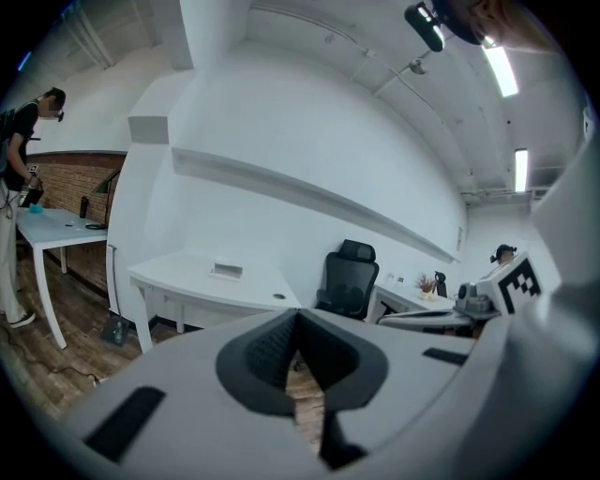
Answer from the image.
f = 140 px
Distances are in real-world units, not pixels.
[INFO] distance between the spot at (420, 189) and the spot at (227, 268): 2344 mm.
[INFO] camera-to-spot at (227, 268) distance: 734 mm.
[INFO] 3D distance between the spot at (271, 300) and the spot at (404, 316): 567 mm.
